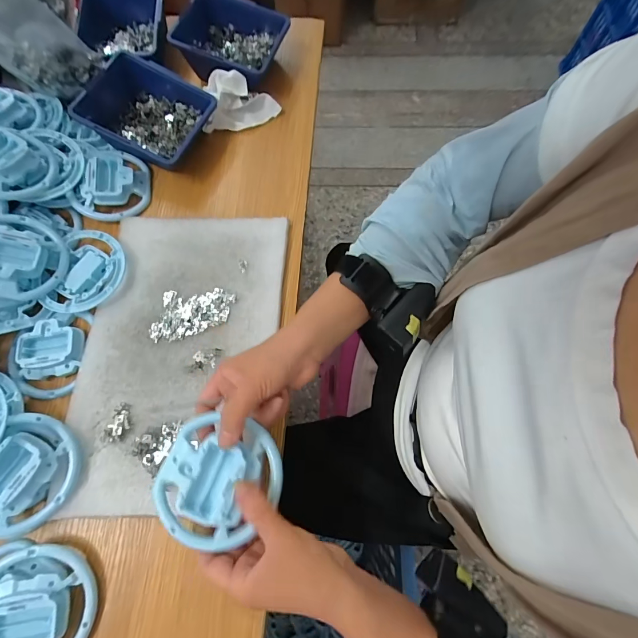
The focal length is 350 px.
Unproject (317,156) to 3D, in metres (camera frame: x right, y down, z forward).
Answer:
(-0.005, -0.612, 1.301)

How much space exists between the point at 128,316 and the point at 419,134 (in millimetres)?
1288

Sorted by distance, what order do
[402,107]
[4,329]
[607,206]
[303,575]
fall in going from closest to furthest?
[607,206], [303,575], [4,329], [402,107]

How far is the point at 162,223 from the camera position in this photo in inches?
17.28

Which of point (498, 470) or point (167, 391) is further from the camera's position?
point (167, 391)

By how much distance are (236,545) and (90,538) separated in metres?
0.17

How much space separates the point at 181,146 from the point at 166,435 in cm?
35.6

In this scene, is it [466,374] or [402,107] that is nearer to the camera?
[466,374]

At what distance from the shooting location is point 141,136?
1.498ft

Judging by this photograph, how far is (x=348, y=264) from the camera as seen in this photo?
0.32 metres

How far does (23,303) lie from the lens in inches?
15.32

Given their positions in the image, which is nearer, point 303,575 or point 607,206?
point 607,206

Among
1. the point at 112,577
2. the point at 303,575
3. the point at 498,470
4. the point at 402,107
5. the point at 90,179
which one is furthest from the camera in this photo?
the point at 402,107

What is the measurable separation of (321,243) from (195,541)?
1.04m

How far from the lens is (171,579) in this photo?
1.075 feet

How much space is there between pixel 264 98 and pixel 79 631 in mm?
621

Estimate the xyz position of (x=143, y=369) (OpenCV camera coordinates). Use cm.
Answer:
(-19.1, 5.5, 37.8)

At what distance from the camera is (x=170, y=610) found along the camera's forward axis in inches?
12.56

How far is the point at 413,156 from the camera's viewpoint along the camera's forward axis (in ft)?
4.20

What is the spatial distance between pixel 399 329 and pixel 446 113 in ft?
4.50

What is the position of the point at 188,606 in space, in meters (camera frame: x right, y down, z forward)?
(-0.121, 0.266, 0.320)

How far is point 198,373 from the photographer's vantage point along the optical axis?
14.71 inches

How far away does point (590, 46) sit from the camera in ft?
4.46
